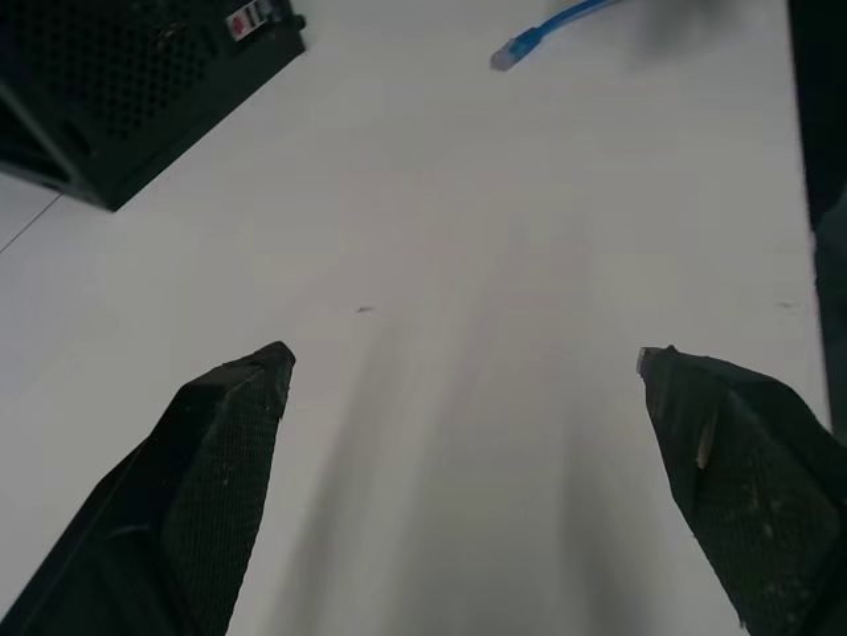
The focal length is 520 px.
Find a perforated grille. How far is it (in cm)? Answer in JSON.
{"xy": [115, 58], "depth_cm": 25.6}
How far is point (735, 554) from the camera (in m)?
0.072
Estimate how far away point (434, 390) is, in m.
0.192
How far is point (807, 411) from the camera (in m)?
0.071
